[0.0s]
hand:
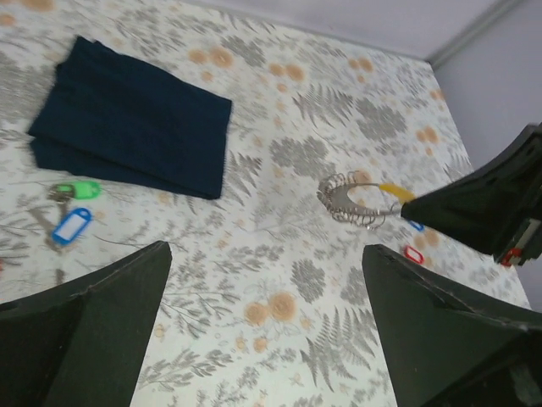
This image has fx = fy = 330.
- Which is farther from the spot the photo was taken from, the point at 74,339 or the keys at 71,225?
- The keys at 71,225 is further away.
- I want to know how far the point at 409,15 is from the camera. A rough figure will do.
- Looks like 0.74 meters.
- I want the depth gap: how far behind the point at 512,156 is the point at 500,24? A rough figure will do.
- It's 0.52 meters farther away.
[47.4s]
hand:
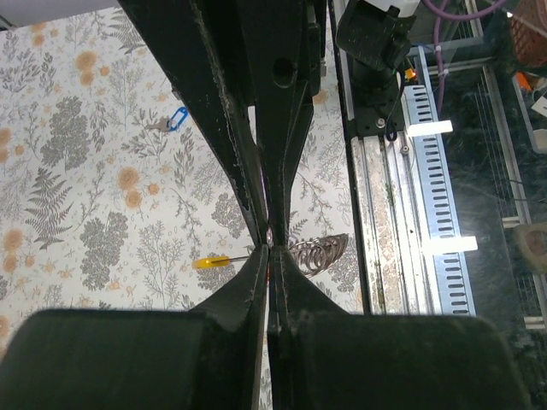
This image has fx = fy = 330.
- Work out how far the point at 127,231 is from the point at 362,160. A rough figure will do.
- 0.39 meters or so.
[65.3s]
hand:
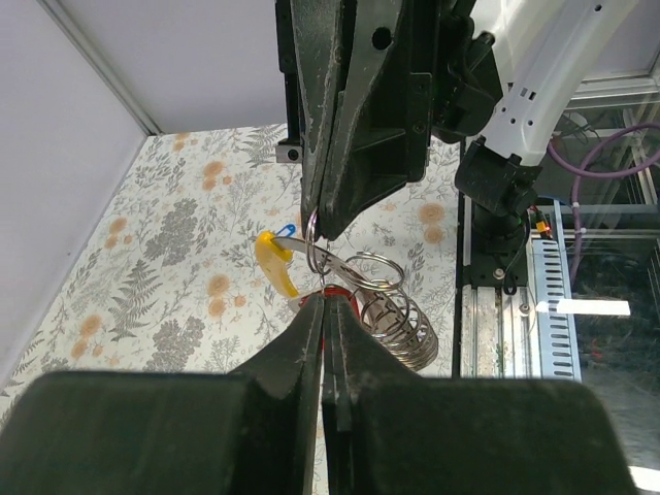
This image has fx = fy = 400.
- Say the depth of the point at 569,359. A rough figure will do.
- Close to 0.46 meters.
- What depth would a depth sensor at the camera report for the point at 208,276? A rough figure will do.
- I'd estimate 0.66 meters.
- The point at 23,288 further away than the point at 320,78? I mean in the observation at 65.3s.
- Yes
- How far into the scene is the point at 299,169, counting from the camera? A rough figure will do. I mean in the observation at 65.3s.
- It's about 0.74 meters away.
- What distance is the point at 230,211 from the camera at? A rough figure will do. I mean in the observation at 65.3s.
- 0.73 meters.
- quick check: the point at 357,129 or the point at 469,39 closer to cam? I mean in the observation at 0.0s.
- The point at 357,129 sits closer.
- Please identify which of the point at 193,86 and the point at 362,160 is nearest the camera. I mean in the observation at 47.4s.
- Looks like the point at 193,86.
